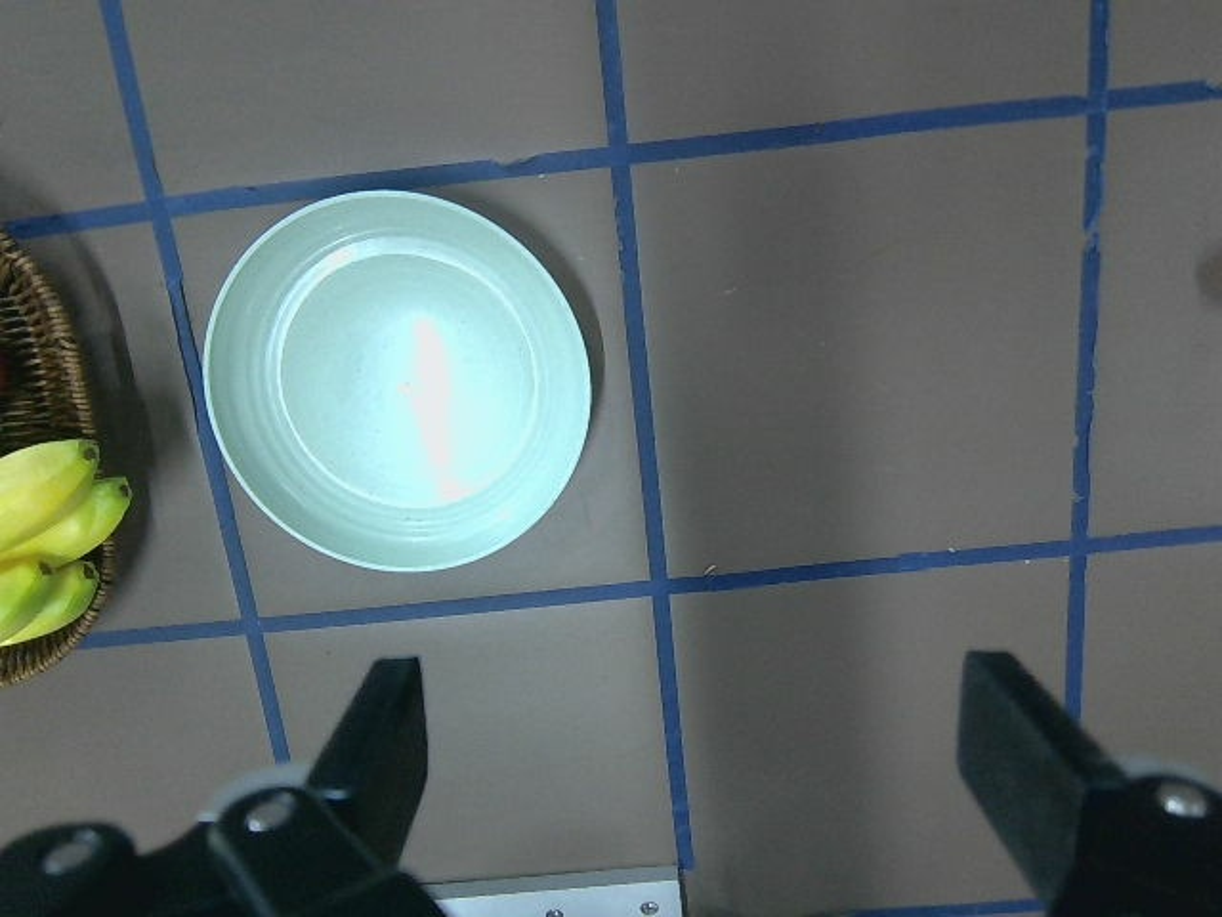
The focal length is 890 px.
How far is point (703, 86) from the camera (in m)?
0.440
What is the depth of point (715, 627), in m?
0.520
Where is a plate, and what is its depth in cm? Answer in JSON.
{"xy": [396, 363], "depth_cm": 47.1}
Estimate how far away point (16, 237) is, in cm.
46.0
